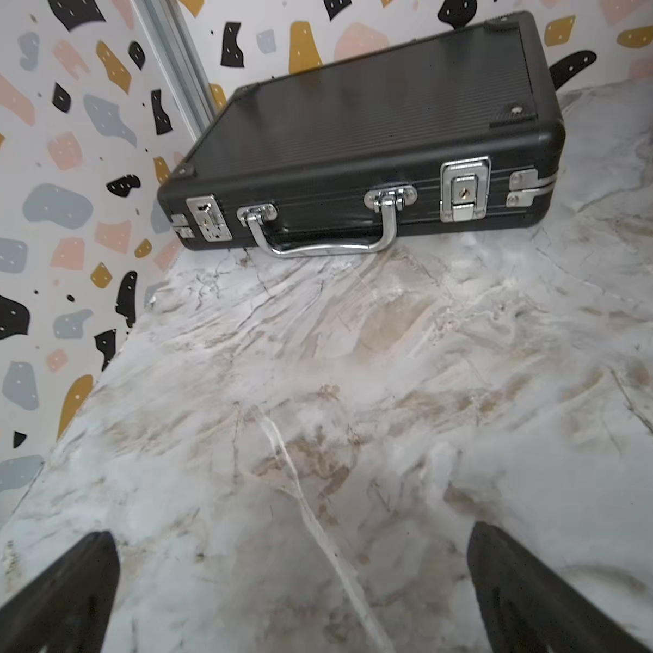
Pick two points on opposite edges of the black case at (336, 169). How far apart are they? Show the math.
Actual span ≈ 29.3 cm
Endpoints: (169, 215), (559, 108)
Apparent span = sqrt((559 - 169)^2 + (215 - 108)^2) = 404 px
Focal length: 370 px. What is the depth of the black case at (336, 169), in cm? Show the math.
Distance = focal length * actual span / apparent span = 370 * 29.3 / 404 = 26.8 cm
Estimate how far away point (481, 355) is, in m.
0.209
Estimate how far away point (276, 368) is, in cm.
25.0
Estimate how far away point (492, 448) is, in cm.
17.8
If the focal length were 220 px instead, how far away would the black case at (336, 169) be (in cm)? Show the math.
Distance = focal length * actual span / apparent span = 220 * 29.3 / 404 = 16.0 cm
